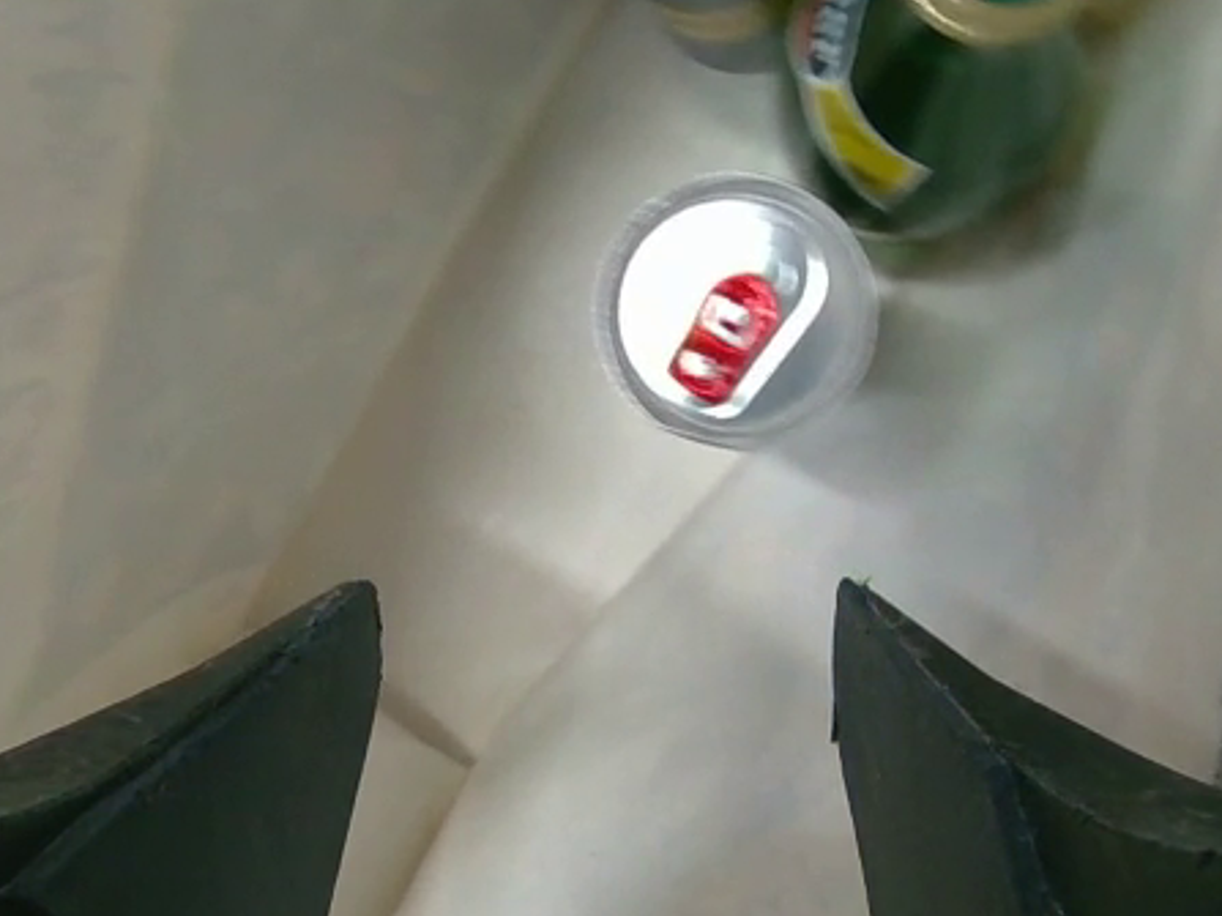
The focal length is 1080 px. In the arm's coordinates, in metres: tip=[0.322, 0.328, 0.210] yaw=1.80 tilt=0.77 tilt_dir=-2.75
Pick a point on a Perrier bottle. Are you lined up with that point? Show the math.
Perrier bottle: at (936, 61)
Spot straight below the gripper: (723, 465)
Error right in the picture ≈ 0.048 m
Error up in the picture ≈ 0.085 m
Picture right, in the arm's axes = (cos(yaw), sin(yaw)) = (cos(1.80), sin(1.80)) = (-0.227, 0.974)
Picture up, in the arm's axes = (-sin(yaw), cos(yaw)) = (-0.974, -0.227)
Move = error right · picture right + error up · picture up = 0.048 · (-0.227, 0.974) + 0.085 · (-0.974, -0.227) = (-0.094, 0.027) m
Target = tip + move = (0.322, 0.328) + (-0.094, 0.027) = (0.228, 0.355) m
Distance to move = √((-0.094)² + 0.027²) = 0.098 m
Lined up (within 0.02 m)? 0.098 ≥ 0.02, so no
